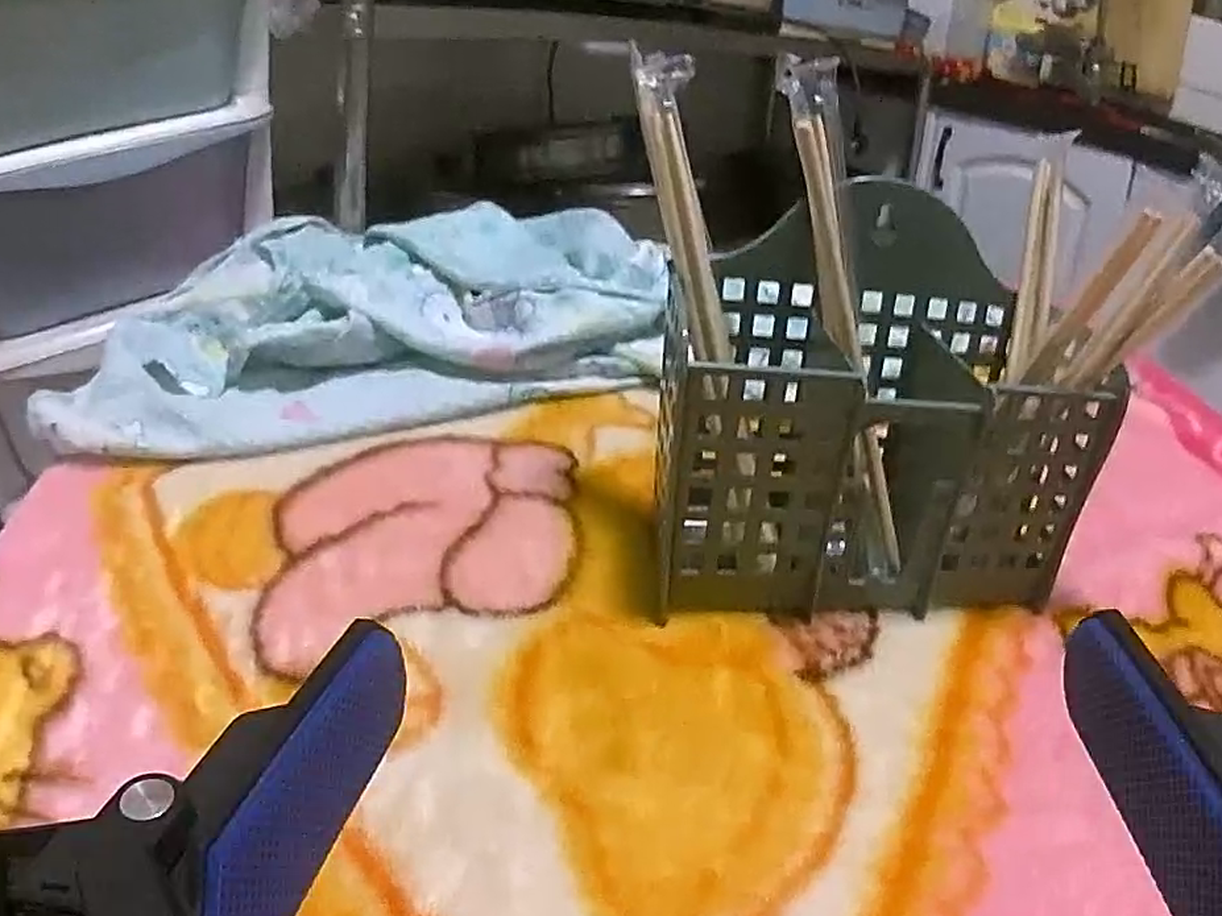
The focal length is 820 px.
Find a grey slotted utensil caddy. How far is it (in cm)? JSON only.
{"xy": [990, 468], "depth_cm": 30.0}
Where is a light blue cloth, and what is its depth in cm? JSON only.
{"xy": [317, 331], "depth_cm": 41.0}
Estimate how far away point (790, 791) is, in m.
0.240
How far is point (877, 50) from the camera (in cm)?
131.3
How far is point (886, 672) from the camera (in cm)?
29.4
